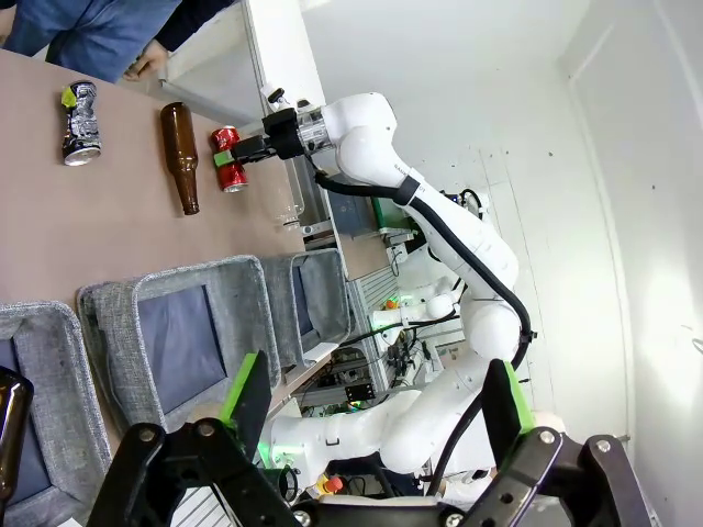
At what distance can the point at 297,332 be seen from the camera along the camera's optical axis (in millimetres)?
727

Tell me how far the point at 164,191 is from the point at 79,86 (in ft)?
0.778

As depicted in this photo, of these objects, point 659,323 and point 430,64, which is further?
point 430,64

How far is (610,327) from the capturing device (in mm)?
2934

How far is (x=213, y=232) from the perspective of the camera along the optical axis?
27.71 inches

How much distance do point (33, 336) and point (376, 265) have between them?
2222 millimetres

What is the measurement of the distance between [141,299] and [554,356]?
11.177 feet

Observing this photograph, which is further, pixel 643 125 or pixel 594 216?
pixel 594 216

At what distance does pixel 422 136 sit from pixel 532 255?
55.66 inches

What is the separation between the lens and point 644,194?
7.696 ft

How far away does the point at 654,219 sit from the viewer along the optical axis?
2270 mm

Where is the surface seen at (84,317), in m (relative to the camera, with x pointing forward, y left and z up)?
(0.395, 0.316, -0.057)

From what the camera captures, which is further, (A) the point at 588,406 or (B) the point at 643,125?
(A) the point at 588,406

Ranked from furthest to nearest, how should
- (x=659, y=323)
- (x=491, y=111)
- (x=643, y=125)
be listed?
(x=491, y=111)
(x=659, y=323)
(x=643, y=125)

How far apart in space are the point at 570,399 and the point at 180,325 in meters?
3.525

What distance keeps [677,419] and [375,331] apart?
2.474 metres

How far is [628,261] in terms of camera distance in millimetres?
2726

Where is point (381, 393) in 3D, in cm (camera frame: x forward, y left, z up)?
(202.1, -15.8, -65.2)

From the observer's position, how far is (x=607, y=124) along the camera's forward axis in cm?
259.0

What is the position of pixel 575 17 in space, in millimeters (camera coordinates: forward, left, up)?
(2265, -1707, 1929)

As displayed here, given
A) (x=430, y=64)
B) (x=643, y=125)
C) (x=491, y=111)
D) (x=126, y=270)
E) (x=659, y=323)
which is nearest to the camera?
(x=126, y=270)

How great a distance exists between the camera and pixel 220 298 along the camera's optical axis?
628 millimetres

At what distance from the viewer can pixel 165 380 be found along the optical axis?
500mm
